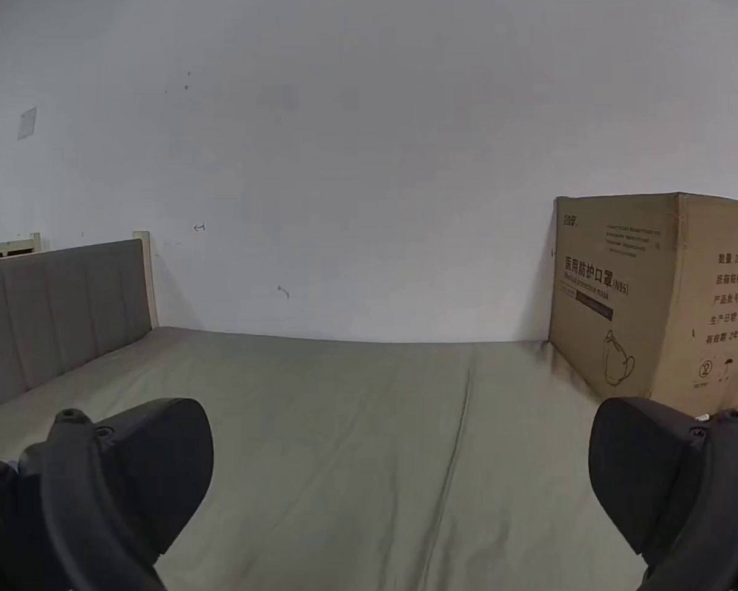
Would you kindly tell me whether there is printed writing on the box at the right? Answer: Yes, the box at the right has printed writing on it.
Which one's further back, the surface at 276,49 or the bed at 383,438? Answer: The surface at 276,49.
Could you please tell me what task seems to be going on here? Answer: No particular task is evident, as the gripper is open and isn't holding anything.
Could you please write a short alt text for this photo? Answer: Two dark gripper fingers in front of a surface covered in plain cloth, with a cardboard box to the right and a pale wall behind.
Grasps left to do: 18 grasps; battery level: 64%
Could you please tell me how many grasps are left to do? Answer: There are 18 grasps left to do.
